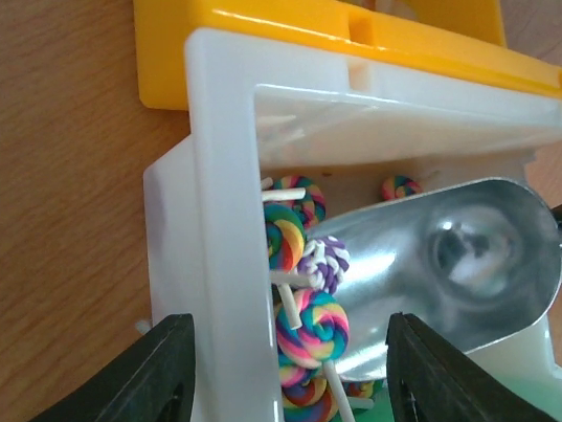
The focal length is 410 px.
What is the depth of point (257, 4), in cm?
8.2
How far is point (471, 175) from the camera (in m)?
0.190
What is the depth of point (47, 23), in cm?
12.5
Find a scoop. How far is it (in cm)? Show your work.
Pixel: (467, 258)
Opposite edges: (463, 185), (500, 340)
Size in pixels = √((500 − 463)² + (340 − 185)²) = 159 px
True size ≈ 5.8 cm
Depth = focal length × true size / size in pixels = 410 × 5.8 / 159 = 15.0 cm
